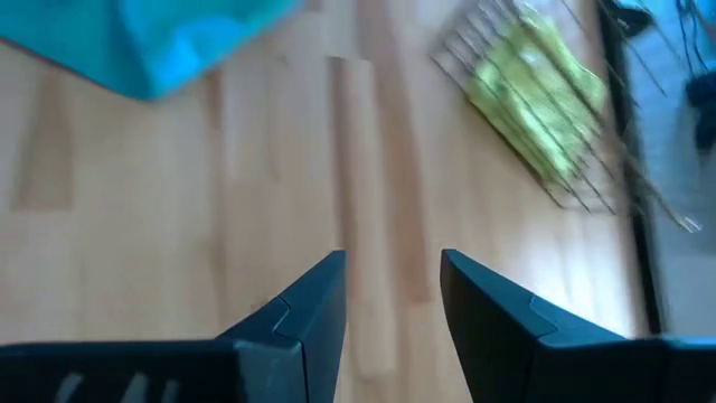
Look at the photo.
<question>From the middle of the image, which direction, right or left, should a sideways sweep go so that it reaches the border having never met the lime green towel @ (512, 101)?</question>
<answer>left</answer>
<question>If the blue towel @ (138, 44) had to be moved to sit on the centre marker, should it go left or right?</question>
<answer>right</answer>
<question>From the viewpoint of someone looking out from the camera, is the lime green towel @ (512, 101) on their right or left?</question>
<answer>right</answer>
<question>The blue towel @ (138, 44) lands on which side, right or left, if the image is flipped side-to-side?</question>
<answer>right</answer>
